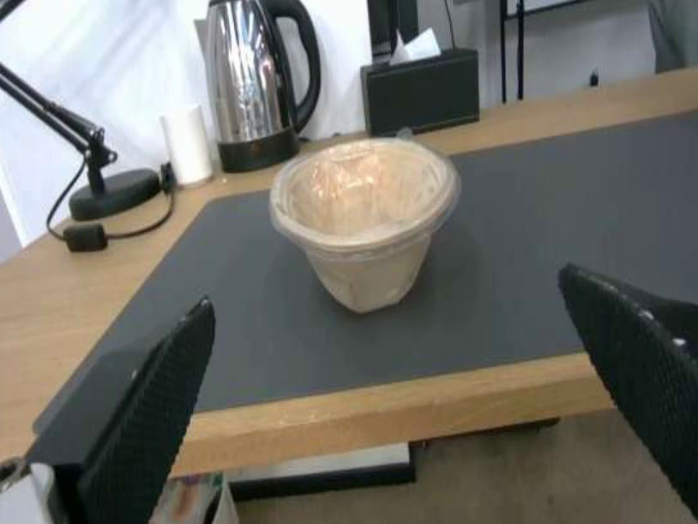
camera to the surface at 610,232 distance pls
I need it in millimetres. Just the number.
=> 351
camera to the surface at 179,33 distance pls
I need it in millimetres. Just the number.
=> 805
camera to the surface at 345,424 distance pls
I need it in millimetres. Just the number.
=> 224
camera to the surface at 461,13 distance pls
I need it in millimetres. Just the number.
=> 2544
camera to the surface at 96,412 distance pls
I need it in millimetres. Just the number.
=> 74
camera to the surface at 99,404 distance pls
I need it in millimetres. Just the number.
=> 76
